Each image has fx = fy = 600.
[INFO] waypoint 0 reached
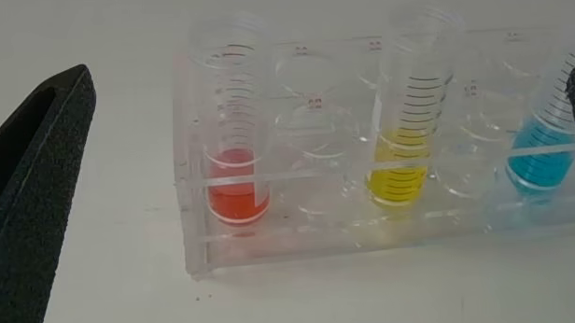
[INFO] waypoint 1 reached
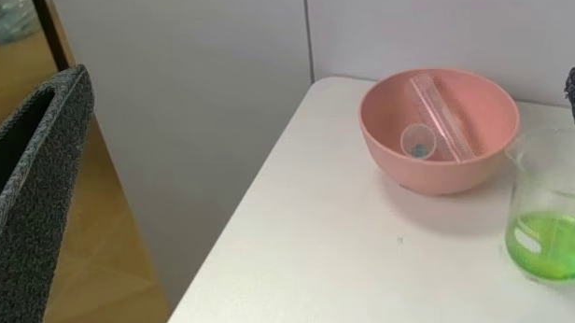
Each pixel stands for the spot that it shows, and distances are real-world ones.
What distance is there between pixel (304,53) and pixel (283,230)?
I get 271 millimeters.
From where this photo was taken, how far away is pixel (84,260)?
Looks like 1612 millimeters.
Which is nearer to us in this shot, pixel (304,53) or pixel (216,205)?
Pixel (304,53) is nearer the lens.
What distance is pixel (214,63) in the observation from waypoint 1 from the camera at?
Somewhere near 843 millimeters.
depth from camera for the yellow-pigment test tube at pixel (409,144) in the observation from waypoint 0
About 274 millimeters from the camera.
